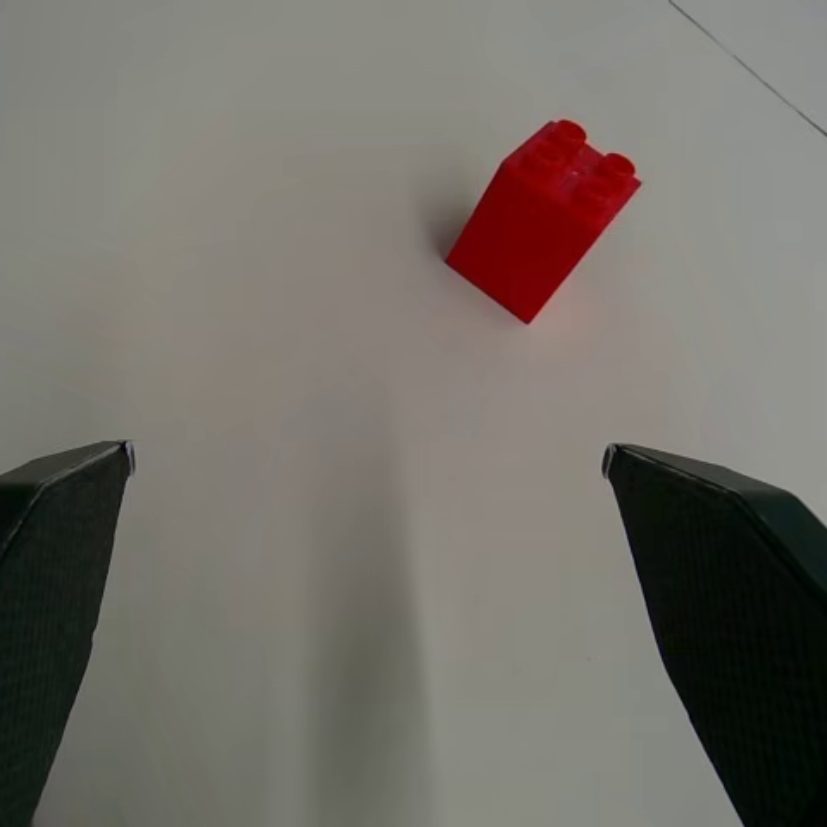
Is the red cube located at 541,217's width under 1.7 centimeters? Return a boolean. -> false
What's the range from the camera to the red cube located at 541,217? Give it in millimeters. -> Roughly 179 millimeters from the viewpoint.
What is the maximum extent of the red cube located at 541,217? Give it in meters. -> 0.048 meters.
